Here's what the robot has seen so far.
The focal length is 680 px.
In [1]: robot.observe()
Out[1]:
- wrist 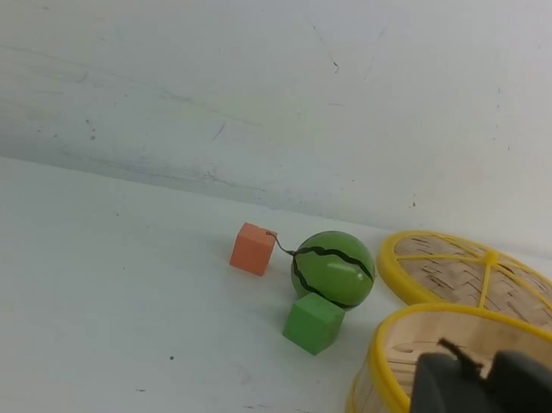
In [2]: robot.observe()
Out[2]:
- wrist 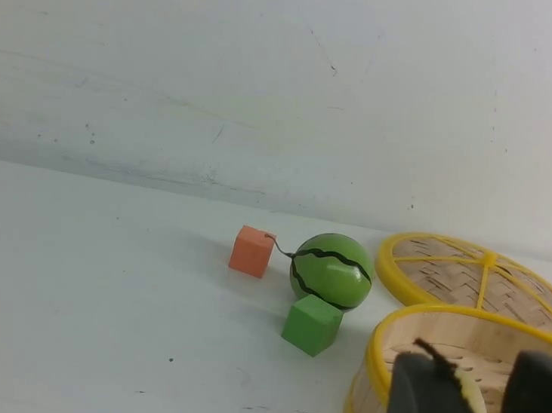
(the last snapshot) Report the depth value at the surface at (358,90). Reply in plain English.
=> The range from the camera to the surface at (358,90) is 79.9 centimeters.
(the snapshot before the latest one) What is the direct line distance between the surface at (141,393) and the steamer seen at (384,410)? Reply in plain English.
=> The 3D distance between the surface at (141,393) and the steamer seen at (384,410) comes to 16.6 centimeters.
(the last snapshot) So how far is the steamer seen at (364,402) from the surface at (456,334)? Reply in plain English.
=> As the crow flies, the steamer seen at (364,402) to the surface at (456,334) is 14.6 centimeters.
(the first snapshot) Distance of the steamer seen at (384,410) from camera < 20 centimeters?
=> No.
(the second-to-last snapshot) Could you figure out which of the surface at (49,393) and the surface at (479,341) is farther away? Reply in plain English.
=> When the surface at (49,393) and the surface at (479,341) are compared by camera distance, the farther is the surface at (479,341).
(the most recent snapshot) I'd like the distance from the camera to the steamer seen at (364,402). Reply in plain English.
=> By my estimate, the steamer seen at (364,402) is 47.7 centimeters from the camera.
